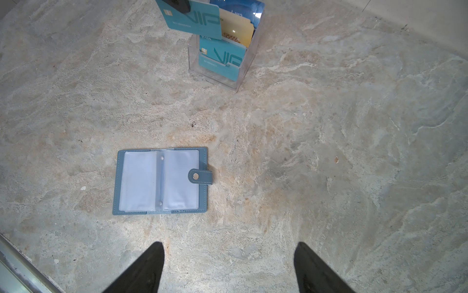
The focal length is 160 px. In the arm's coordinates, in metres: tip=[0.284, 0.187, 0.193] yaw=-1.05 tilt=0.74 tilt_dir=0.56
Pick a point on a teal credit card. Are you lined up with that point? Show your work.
Teal credit card: pixel (200, 23)
Where the gripper would land if lowered straight down: (227, 223)
Error right in the image: about -0.036 m
Error up in the image: about 0.259 m
Image right, in the arm's axes = (cos(yaw), sin(yaw)) = (cos(-1.05), sin(-1.05)) = (0.498, -0.867)
Image up, in the arm's axes = (-sin(yaw), cos(yaw)) = (0.867, 0.498)
Move = error right * image right + error up * image up = -0.036 * (0.498, -0.867) + 0.259 * (0.867, 0.498) = (0.207, 0.160) m
New position = tip + move = (0.284, 0.187) + (0.207, 0.160) = (0.491, 0.347) m
Length of the move = sqrt(0.207^2 + 0.160^2) = 0.262 m
Lined up (within 0.02 m)? 0.262 >= 0.02, so no
